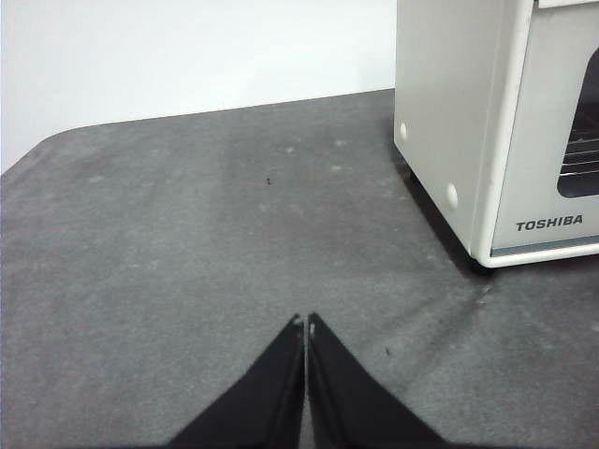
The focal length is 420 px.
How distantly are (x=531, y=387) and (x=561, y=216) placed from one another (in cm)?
10.2

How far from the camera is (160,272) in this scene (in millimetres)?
345

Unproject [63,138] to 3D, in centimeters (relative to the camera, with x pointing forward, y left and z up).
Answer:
(65.6, 37.3, 13.2)

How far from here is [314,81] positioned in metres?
0.691

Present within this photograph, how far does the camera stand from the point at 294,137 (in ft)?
1.861

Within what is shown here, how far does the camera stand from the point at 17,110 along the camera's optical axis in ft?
2.180

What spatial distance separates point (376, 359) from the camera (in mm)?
252

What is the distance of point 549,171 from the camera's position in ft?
0.783

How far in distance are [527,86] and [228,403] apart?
0.206 meters

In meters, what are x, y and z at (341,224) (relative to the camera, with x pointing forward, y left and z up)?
(0.379, -0.031, 0.001)

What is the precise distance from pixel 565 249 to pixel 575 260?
0.048 metres

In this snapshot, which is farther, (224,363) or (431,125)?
(431,125)

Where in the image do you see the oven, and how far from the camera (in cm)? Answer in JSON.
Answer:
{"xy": [449, 113], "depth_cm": 28.1}

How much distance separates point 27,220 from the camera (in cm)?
44.4

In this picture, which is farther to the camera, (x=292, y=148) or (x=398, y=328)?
(x=292, y=148)

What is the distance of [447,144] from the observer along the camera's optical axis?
0.290m

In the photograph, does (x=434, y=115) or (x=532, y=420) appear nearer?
(x=532, y=420)

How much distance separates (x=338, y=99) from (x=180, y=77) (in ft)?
0.822
